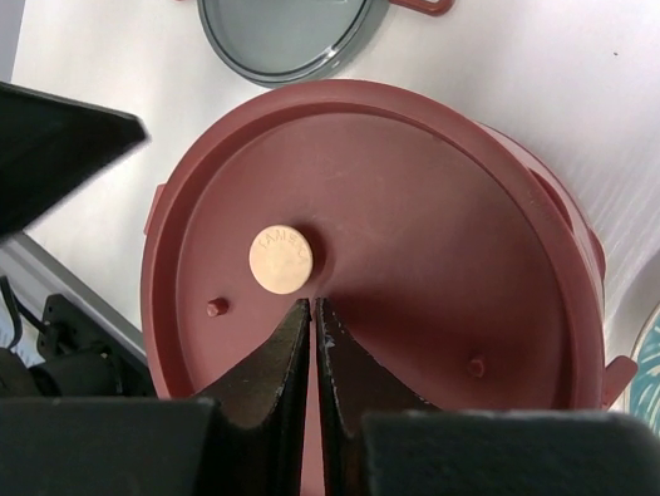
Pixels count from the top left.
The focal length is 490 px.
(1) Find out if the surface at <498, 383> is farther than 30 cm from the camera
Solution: No.
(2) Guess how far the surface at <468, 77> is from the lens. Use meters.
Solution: 0.271 m.
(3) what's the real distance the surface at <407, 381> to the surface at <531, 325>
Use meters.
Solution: 0.037 m.
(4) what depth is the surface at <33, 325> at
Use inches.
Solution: 19.8 in.
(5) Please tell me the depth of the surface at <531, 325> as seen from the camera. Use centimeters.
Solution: 11.8 cm.
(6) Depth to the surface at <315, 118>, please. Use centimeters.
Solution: 14.2 cm.
